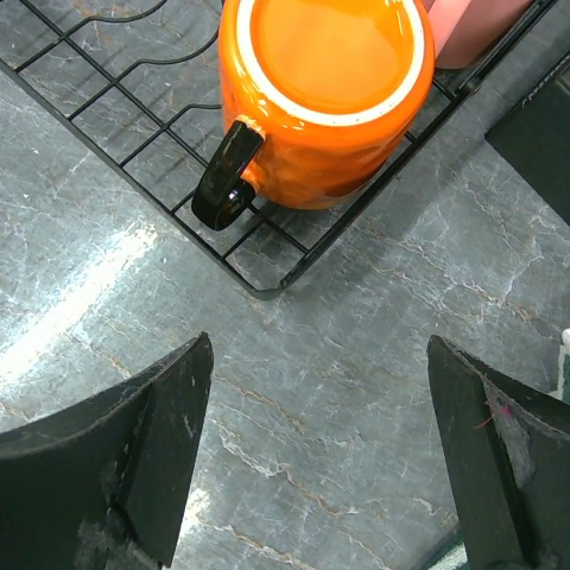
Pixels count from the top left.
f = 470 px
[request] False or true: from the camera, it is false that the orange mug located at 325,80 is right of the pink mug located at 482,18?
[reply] true
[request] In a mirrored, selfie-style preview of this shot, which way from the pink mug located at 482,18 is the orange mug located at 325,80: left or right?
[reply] right
